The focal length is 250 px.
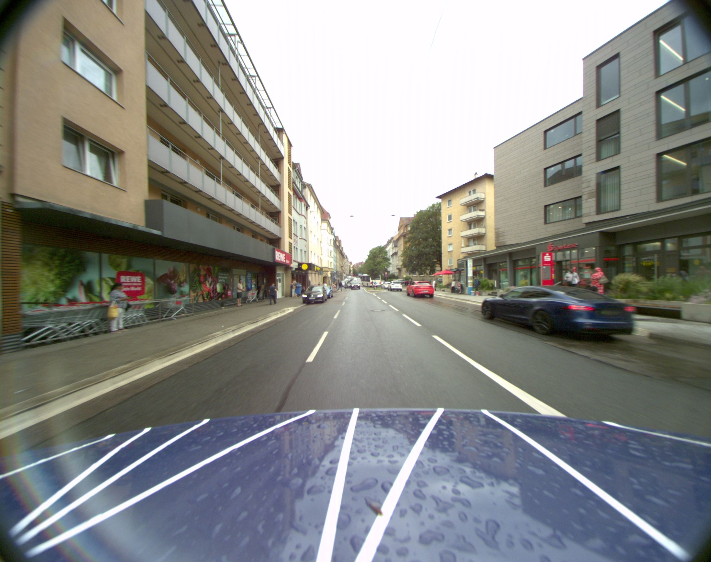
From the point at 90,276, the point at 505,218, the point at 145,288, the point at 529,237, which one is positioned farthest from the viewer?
the point at 505,218

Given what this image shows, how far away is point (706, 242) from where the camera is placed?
1273cm

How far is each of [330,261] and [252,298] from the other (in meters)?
48.9

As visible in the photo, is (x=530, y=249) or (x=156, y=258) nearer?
(x=156, y=258)

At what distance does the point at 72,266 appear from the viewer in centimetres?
755

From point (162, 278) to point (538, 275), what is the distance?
25.0 meters

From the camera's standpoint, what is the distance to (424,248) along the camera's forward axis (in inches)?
2005

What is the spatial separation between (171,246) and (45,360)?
591 cm

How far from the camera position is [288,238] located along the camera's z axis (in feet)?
84.8

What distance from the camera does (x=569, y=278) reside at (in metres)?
14.7

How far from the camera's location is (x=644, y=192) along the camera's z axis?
14.6 meters

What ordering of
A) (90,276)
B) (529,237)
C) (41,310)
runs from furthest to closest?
(529,237) → (90,276) → (41,310)

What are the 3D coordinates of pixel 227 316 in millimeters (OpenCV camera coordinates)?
(-6374, 1609, 12283)

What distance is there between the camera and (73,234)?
7.48m

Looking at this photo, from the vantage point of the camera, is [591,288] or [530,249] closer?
[591,288]

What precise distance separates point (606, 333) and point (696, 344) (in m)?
3.17

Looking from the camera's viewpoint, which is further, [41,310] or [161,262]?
[161,262]

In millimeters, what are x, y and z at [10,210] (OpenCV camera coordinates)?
(-7516, -1586, 5412)

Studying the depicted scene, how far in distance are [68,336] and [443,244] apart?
48695 millimetres

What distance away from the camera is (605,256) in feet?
50.1

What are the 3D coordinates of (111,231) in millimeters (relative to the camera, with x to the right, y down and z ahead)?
(-7040, -1501, 7168)

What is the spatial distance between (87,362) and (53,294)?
3.70m

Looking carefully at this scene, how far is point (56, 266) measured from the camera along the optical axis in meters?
7.17
